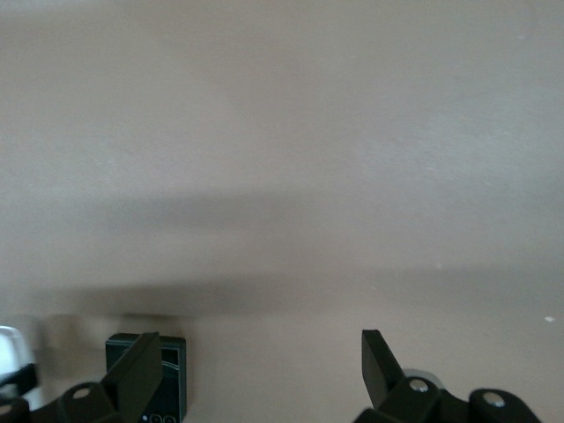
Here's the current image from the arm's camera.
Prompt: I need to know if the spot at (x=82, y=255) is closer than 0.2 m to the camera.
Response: no

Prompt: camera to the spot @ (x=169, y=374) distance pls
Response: 0.302 m or so.

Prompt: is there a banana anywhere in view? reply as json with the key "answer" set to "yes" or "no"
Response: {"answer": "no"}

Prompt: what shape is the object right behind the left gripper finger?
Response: rectangular

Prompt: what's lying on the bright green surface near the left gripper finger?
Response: the surface is greyish beige, not green; a dark object is there

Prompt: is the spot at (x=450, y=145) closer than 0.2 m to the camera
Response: no

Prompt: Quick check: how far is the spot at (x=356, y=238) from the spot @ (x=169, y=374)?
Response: I get 0.205 m.

